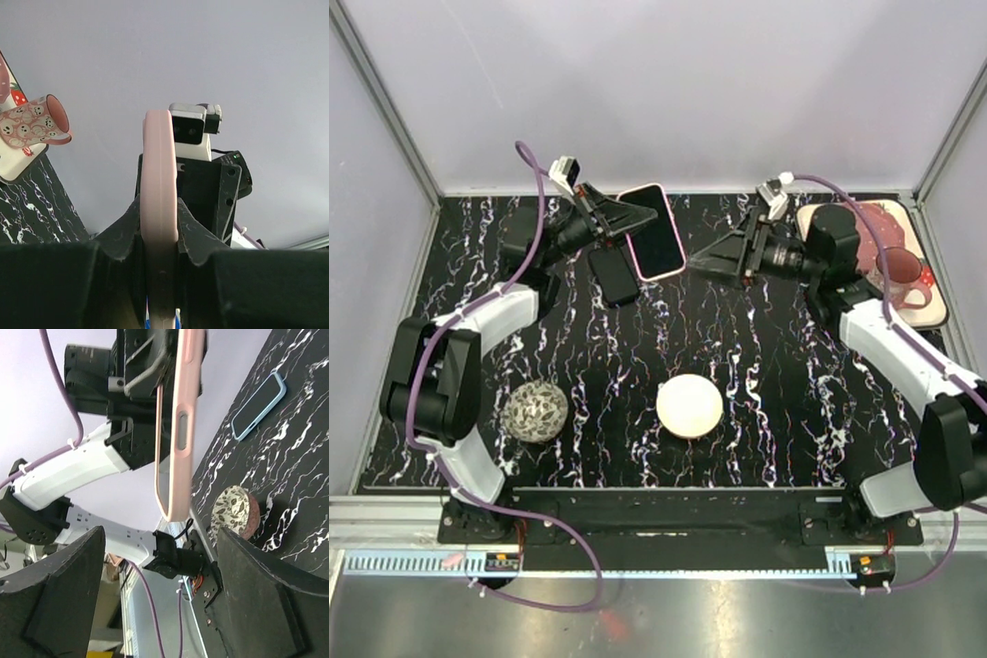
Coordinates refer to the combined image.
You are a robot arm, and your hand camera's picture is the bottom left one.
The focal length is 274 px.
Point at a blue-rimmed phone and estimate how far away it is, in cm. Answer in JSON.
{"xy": [258, 407], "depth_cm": 59.0}
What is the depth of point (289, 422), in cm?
51.0
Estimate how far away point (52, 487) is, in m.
0.400
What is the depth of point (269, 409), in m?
0.566
